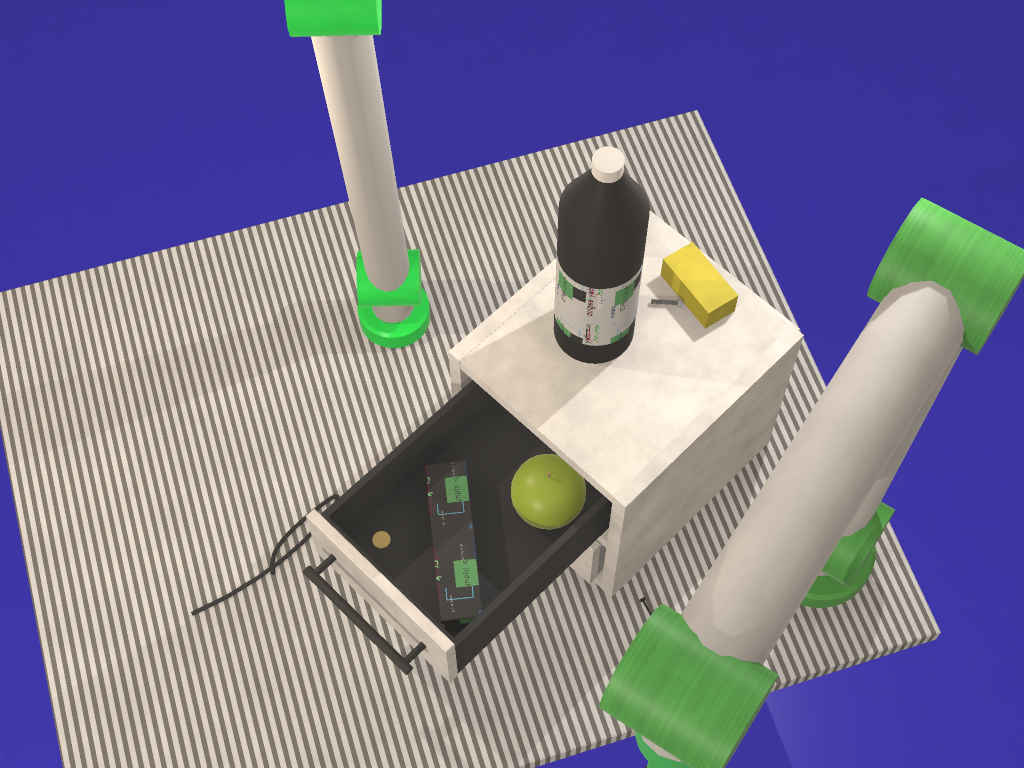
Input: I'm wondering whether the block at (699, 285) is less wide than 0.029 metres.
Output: Nope
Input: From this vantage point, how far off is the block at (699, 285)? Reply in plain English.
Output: The block at (699, 285) sits about 1.70 metres away.
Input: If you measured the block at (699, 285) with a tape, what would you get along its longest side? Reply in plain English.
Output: around 0.09 metres
